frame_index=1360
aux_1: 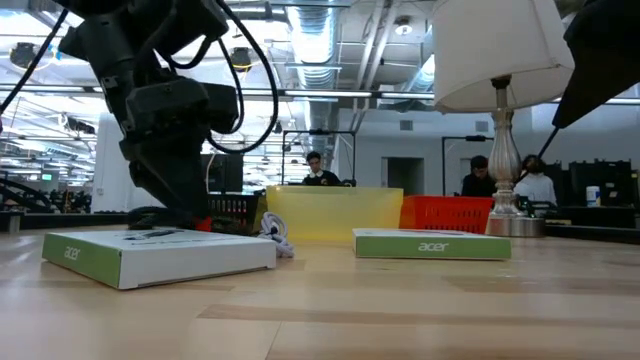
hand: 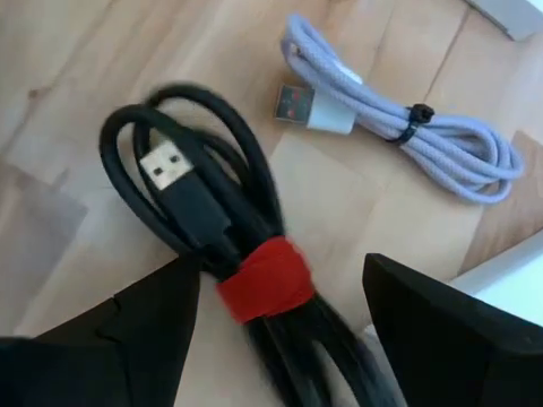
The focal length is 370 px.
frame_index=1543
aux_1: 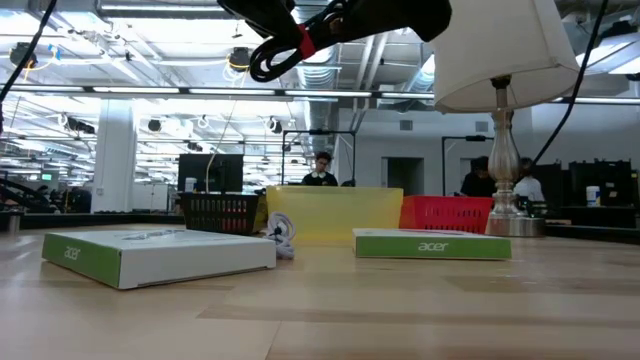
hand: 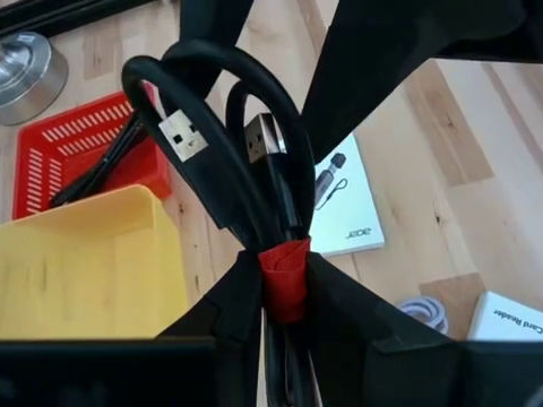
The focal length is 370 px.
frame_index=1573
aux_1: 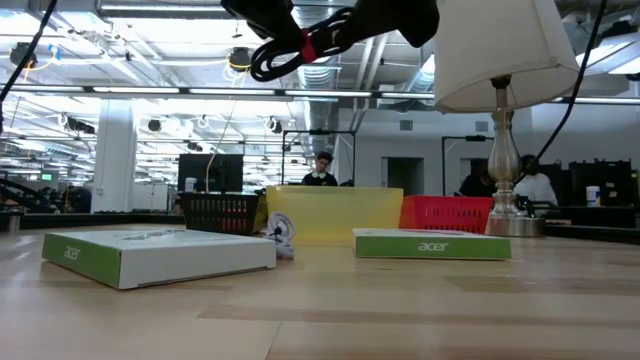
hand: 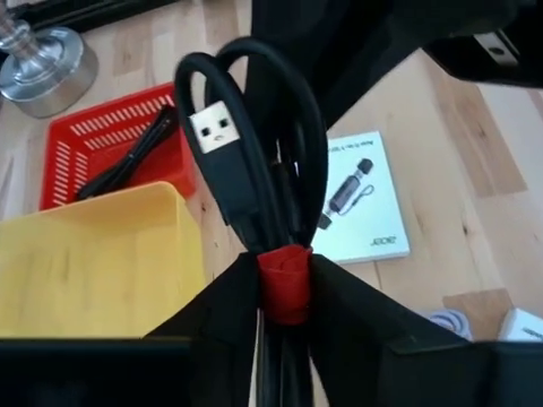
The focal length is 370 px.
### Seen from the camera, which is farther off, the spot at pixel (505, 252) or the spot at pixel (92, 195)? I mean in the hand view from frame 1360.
spot at pixel (505, 252)

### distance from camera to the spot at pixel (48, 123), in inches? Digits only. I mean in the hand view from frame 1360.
4.6

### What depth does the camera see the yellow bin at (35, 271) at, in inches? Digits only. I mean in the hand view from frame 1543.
14.2

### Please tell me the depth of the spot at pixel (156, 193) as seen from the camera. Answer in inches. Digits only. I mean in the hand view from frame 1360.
4.3

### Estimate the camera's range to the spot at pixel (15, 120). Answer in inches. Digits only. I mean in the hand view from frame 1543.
17.6

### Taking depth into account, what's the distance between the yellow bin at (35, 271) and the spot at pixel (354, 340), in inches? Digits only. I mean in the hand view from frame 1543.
15.6

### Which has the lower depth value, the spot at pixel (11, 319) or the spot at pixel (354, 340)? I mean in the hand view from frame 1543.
spot at pixel (354, 340)

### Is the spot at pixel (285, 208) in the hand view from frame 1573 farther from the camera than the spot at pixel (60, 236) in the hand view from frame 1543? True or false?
False

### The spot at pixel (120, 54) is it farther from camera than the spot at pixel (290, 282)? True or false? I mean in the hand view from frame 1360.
True

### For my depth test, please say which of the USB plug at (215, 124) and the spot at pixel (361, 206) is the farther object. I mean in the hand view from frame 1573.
spot at pixel (361, 206)

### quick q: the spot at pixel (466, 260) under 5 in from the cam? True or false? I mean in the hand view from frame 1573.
False

